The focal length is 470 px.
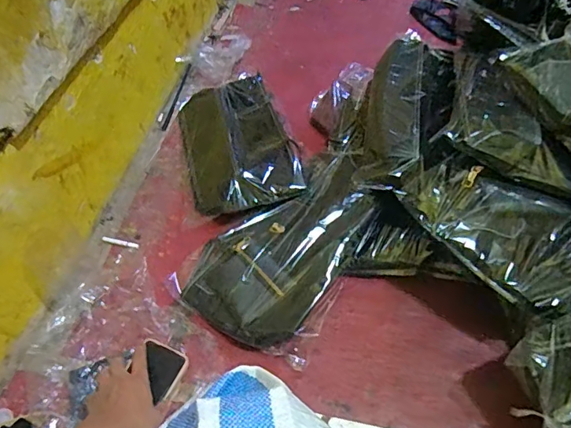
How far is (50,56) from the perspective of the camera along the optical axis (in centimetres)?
63.4

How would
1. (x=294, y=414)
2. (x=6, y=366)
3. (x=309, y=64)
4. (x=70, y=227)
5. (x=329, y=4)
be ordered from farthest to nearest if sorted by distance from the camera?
(x=329, y=4)
(x=309, y=64)
(x=70, y=227)
(x=6, y=366)
(x=294, y=414)

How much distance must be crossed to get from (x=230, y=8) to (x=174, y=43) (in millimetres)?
347

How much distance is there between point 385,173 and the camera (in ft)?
2.333

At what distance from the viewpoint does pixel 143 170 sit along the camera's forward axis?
96.0 cm

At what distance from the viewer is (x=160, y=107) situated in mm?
1083

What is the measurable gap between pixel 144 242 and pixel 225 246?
0.168 m

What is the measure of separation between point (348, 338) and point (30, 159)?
21.50 inches

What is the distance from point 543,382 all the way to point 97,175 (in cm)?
74.2

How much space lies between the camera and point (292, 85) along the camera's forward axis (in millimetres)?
1242

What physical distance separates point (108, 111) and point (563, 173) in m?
0.744

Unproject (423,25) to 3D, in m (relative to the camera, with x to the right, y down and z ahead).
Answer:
(0.397, -0.547, 1.360)

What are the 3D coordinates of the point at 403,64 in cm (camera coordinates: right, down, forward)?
(21.0, -27.2, 84.9)

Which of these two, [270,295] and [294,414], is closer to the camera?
[294,414]

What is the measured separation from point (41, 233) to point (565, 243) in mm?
762

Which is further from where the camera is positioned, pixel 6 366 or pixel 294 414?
pixel 6 366

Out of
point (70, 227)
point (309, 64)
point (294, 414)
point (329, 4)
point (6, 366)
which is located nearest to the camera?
point (294, 414)

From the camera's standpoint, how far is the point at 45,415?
0.661 metres

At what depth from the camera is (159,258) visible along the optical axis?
0.820 metres

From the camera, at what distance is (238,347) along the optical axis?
0.696m

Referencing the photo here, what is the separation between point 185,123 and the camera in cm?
103.3

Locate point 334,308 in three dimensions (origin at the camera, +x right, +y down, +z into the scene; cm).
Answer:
(7.5, 14.7, 75.3)

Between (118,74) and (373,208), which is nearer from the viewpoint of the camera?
(373,208)
